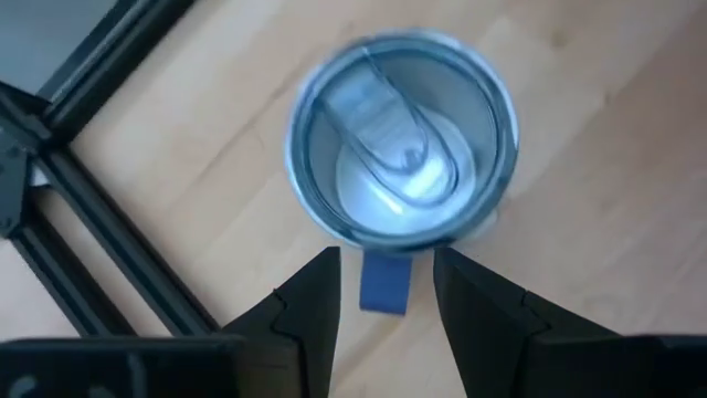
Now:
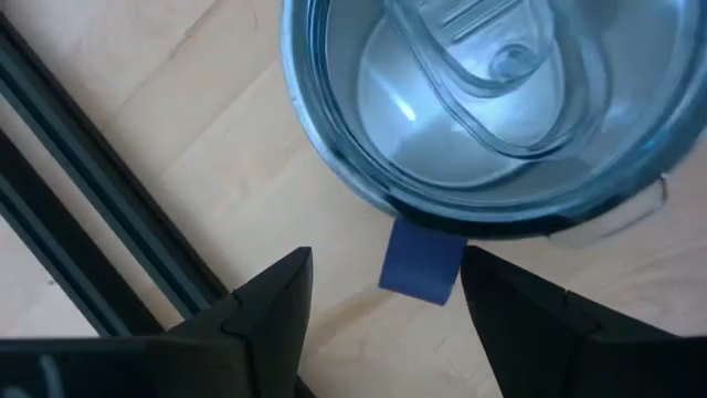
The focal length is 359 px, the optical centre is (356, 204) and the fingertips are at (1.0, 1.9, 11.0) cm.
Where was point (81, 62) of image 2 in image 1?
[138, 188]
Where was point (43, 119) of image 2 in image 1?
[104, 227]
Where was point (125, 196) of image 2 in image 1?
[160, 277]
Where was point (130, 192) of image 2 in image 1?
[164, 275]
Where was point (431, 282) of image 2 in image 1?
[393, 297]
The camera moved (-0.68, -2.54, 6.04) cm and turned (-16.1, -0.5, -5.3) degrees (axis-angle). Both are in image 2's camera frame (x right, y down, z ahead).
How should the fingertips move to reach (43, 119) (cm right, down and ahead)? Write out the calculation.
Match in image 1: (104, 227)
Lens distortion: small
With the camera's turn undone = (104, 227) rotated by (16.1, 0.5, 5.3) degrees = (105, 101)
Parallax in x = 105 - 43 = 62 px
Pixels from centre = 105 - 356 = -251 px
Depth = (focal length * move right - pixels from centre * move ahead) / parallax = (359 * (-0.68) - (-251) * 6.04) / 62 = (-244.12 - (-1516.04)) / 62 = 1271.92 / 62 = 20.5 cm
Right of the camera ~ -18.1 cm
Down from the camera ~ -4.9 cm
Offset = (right, down, depth) - fingertips = (-18.1, -4.9, 20.5) - (1.0, 1.9, 11.0) = (-19.1, -6.8, 9.5) cm
Between the fingers? no
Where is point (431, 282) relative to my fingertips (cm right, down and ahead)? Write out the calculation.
Match in image 1: (393, 297)
Lens distortion: small
With the camera's turn undone = (393, 297) rotated by (16.1, 0.5, 5.3) degrees = (391, 197)
Parallax in y = 197 - 282 = -85 px
Pixels from centre = 197 - 204 = -7 px
Depth = (focal length * move down - pixels from centre * move ahead) / parallax = (359 * (-2.54) - (-7) * 6.04) / (-85) = (-911.86 - (-42.28)) / (-85) = -869.58 / (-85) = 10.2 cm
Right of the camera = (x - centre x) * depth / focal length = (431 - 356) * 10.2 / 359 = 2.1 cm
Down from the camera = (y - centre y) * depth / focal length = (282 - 204) * 10.2 / 359 = 2.2 cm
Offset = (right, down, depth) - fingertips = (2.1, 2.2, 10.2) - (1.0, 1.9, 11.0) = (1.1, 0.3, -0.8) cm
Between the fingers? yes
